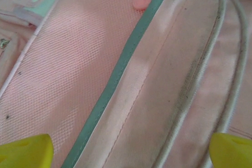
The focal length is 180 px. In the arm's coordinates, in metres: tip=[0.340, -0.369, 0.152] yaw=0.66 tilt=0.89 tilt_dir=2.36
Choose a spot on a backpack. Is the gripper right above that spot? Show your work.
Backpack: at (87, 58)
Where the gripper would land: (137, 146)
Offset right in the image ~ -0.042 m
Offset up in the image ~ 0.072 m
Image right, in the arm's axes = (cos(yaw), sin(yaw)) = (cos(0.66), sin(0.66)) = (0.790, 0.613)
Image up, in the arm's axes = (-sin(yaw), cos(yaw)) = (-0.613, 0.790)
Move = offset right * image right + offset up * image up = -0.042 * (0.790, 0.613) + 0.072 * (-0.613, 0.790) = (-0.077, 0.031) m
New position = tip + move = (0.340, -0.369) + (-0.077, 0.031) = (0.263, -0.338) m
Length of the move = sqrt((-0.077)**2 + 0.031**2) = 0.083 m
Lined up (within 0.02 m)? 0.083 >= 0.02, so no
